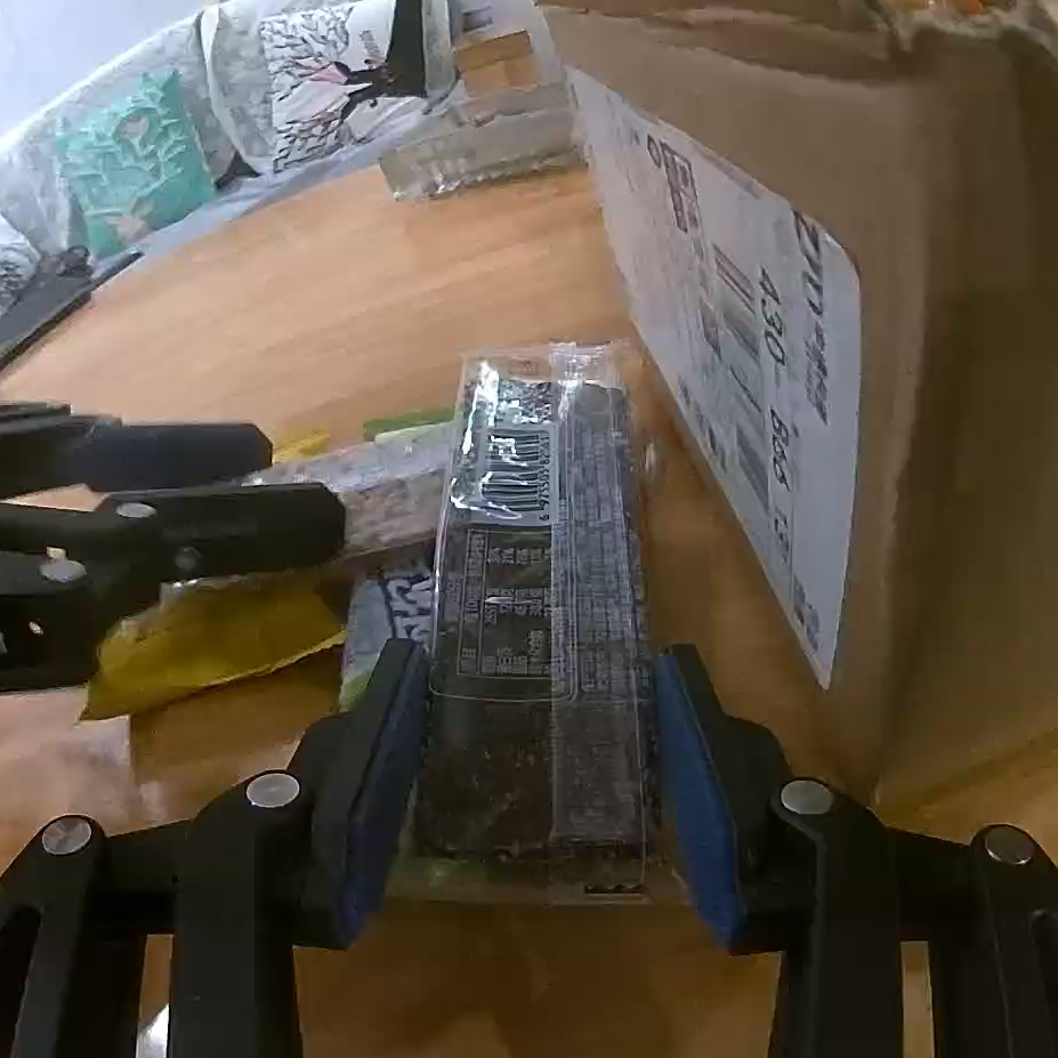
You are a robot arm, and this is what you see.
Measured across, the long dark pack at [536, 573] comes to 1.6 inches.
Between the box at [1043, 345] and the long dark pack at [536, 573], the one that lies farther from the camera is the long dark pack.
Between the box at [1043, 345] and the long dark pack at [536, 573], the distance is 4.3 inches.
